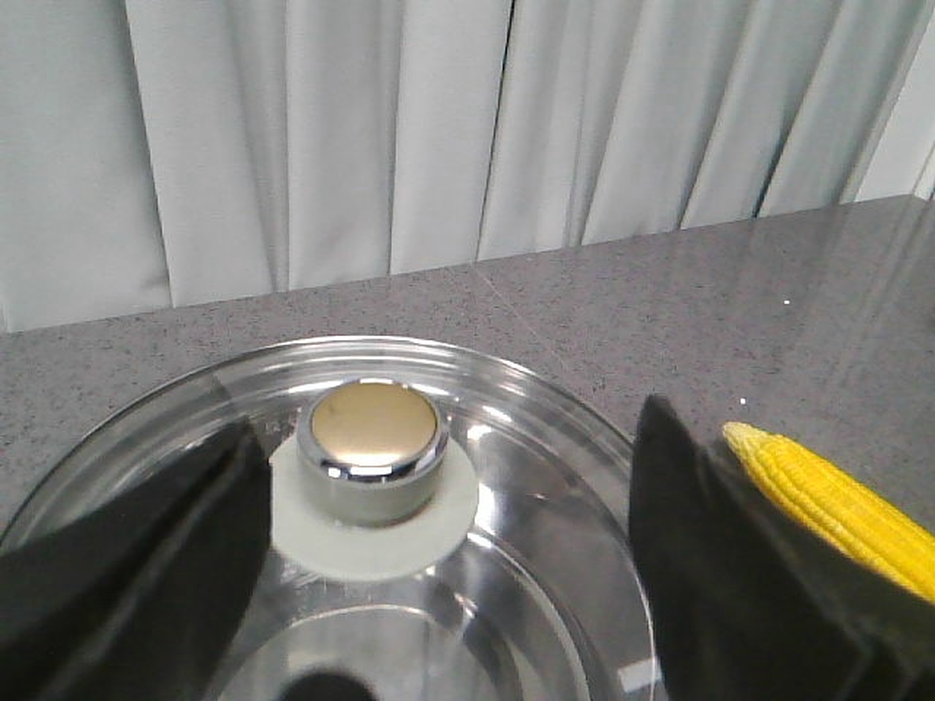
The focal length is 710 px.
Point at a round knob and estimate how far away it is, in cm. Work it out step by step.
Position in the image: (374, 437)
Edges: (363, 380), (387, 523)
Apparent size = √((387 - 363)² + (523 - 380)²) = 145 px
Actual size ≈ 4.4 cm
Distance from the camera = focal length · actual size / apparent size = 710 · 4.4 / 145 = 21.5 cm
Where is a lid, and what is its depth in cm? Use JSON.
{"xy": [531, 612], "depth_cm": 28.8}
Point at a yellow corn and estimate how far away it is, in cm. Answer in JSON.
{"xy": [823, 497], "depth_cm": 42.6}
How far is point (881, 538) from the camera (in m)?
0.400
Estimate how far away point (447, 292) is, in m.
0.654
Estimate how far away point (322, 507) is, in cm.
21.2
